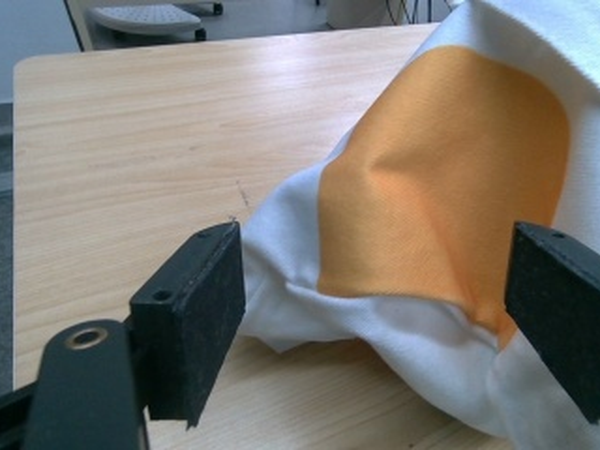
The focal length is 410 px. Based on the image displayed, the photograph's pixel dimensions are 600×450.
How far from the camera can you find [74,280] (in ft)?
0.831

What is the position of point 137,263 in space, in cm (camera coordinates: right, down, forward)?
(-10.2, 2.4, 26.5)

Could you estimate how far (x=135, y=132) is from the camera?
362 millimetres

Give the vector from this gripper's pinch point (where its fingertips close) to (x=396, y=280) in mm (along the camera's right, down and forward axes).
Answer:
(13, 12, 23)

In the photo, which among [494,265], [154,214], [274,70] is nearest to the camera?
[494,265]

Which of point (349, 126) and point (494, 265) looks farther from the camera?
point (349, 126)

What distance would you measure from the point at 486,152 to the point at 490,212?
0.076 feet

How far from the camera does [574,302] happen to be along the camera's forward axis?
0.072 meters

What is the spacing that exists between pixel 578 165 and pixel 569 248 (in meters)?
0.056

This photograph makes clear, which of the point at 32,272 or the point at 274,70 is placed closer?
the point at 32,272

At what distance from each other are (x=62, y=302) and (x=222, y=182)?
0.134 meters

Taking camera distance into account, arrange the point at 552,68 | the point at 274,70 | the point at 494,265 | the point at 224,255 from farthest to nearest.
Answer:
the point at 274,70, the point at 494,265, the point at 552,68, the point at 224,255

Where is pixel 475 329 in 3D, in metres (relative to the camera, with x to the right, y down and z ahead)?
(0.070, 0.041, 0.156)

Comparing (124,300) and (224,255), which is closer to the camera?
(224,255)

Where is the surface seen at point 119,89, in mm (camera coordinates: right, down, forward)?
(-175, -133, 409)

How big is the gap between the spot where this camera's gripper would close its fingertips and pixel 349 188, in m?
0.032

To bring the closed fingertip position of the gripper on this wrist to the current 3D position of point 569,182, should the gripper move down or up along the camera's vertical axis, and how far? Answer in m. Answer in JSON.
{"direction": "up", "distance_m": 0.020}

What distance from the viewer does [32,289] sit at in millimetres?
247

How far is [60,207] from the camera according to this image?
0.294m

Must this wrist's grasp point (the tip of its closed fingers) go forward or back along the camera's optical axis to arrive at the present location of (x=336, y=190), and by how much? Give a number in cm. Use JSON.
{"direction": "forward", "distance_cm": 2.9}

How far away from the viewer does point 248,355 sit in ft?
0.739

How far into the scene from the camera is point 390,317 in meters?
0.141

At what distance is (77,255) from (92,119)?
0.160 m

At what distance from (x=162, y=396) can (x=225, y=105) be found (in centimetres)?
36.3

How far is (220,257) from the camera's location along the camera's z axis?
0.284 feet

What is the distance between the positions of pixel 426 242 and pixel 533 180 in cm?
4.6

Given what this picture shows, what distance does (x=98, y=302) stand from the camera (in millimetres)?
243
